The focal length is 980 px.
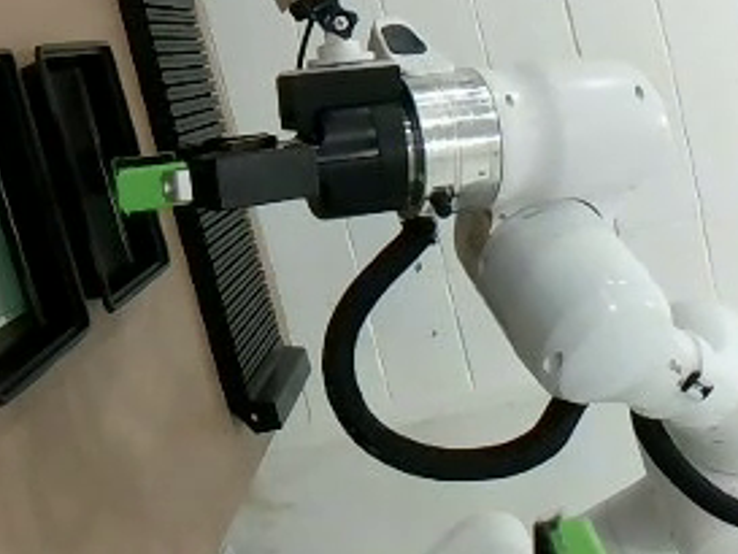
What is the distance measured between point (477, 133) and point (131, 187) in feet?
0.640

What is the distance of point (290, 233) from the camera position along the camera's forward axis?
210.2cm

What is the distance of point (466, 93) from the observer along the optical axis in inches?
21.21

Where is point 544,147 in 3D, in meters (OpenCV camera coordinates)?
(0.099, -0.072, 0.542)

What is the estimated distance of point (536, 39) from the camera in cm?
201.8

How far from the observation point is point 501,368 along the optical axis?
6.987 feet

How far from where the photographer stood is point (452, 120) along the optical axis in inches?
20.92

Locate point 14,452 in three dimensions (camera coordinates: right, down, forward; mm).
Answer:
(-204, 103, 535)

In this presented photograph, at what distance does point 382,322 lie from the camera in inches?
83.98

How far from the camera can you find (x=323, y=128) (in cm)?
52.8

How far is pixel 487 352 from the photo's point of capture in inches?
83.61

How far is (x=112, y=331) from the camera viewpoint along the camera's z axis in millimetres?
701

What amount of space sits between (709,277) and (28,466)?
182.2cm

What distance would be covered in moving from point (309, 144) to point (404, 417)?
169.1cm

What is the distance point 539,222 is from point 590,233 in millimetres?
30

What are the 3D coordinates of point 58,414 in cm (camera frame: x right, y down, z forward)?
(-19.6, 8.8, 59.4)
